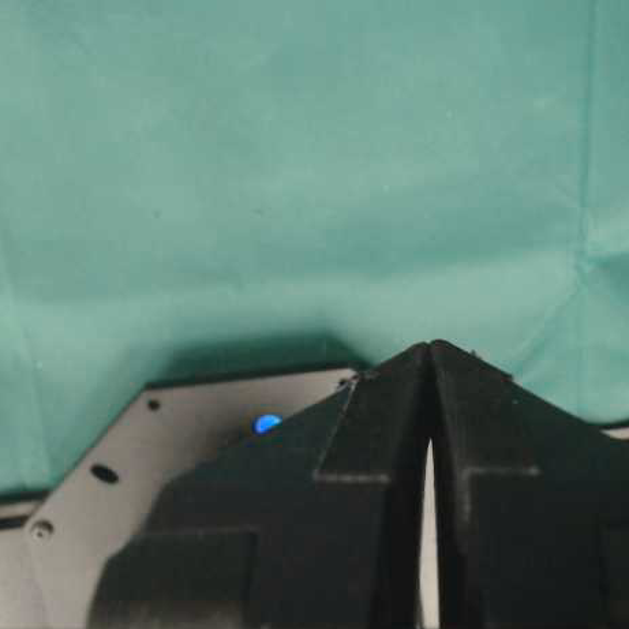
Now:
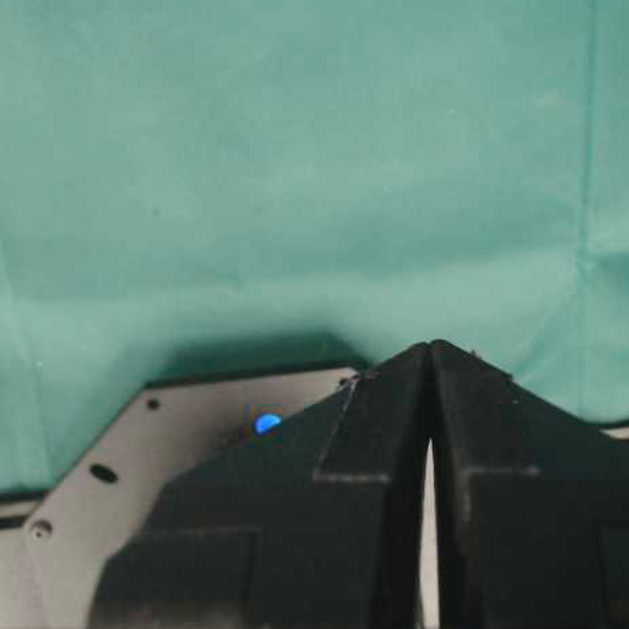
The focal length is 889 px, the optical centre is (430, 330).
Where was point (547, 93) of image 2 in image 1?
[546, 94]
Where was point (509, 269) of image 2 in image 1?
[508, 270]
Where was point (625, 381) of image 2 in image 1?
[624, 381]
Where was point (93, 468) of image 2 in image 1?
[94, 469]
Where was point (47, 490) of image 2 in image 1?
[47, 490]
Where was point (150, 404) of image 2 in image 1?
[151, 405]
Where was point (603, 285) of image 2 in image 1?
[602, 286]
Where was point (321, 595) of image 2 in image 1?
on the gripper
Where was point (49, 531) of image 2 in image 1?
[50, 531]
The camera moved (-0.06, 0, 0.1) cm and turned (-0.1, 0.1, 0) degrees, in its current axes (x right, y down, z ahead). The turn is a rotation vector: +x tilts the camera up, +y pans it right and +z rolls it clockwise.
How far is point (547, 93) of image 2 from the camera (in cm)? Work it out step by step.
In image 1: (546, 94)
Lens distortion: small
Without the rotation = (546, 94) rotated by (0.1, -0.1, 0) degrees = (544, 92)
Disparity in x = 544 − 547 = -3 px, too small to triangulate
Depth by eye ≈ 35.7 cm
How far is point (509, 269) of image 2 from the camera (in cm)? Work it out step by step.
In image 1: (508, 270)
Lens distortion: small
Without the rotation = (508, 270) rotated by (0.1, -0.1, 0) degrees = (506, 268)
Disparity in x = 506 − 509 = -3 px, too small to triangulate
Depth by eye ≈ 38.9 cm
